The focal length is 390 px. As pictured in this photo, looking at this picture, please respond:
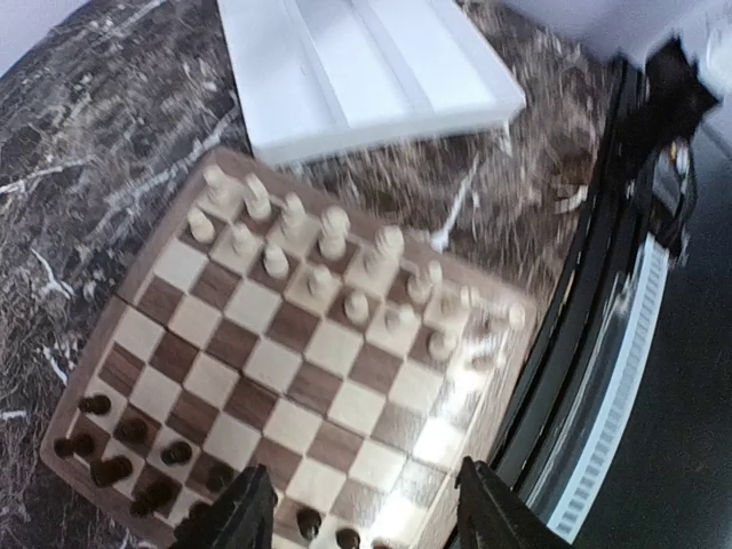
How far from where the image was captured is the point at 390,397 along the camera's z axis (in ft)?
0.81

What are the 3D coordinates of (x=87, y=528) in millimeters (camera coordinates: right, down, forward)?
(-211, 198, 212)

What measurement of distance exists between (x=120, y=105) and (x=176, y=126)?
0.08 meters

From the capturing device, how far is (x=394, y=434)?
241mm

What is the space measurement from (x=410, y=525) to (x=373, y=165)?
28.2cm

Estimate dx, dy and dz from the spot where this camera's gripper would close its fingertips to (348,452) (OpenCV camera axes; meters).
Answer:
(-0.007, 0.059, 0.143)

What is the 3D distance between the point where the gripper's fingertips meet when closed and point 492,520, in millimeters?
39

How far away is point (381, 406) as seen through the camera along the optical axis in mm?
246

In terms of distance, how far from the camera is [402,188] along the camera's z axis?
326mm

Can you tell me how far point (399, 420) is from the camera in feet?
0.80

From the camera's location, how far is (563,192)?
0.35m

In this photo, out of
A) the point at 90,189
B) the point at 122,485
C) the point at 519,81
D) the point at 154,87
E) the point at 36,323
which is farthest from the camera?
the point at 519,81

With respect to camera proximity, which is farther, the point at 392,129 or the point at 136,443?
the point at 392,129

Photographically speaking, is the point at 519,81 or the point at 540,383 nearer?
the point at 540,383

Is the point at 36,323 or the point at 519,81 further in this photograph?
the point at 519,81

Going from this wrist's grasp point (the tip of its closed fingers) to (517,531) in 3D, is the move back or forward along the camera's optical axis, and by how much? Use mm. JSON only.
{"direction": "back", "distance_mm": 34}

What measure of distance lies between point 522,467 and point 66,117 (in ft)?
1.79

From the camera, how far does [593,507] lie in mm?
255

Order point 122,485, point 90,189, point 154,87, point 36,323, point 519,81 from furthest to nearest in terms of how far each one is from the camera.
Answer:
1. point 519,81
2. point 154,87
3. point 90,189
4. point 36,323
5. point 122,485

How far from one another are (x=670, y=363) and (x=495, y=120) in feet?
1.00

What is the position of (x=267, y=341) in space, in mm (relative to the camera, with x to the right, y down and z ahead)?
(-58, 43, 251)

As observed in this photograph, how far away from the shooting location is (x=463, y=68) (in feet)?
1.24

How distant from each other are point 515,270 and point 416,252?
0.317ft

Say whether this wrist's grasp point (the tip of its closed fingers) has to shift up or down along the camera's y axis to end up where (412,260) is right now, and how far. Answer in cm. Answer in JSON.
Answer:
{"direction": "up", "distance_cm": 6.5}

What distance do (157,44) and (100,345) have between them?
33.9cm

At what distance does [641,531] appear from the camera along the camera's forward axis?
0.25 m

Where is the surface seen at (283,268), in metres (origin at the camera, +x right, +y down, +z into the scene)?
(-0.049, -0.005, 0.264)
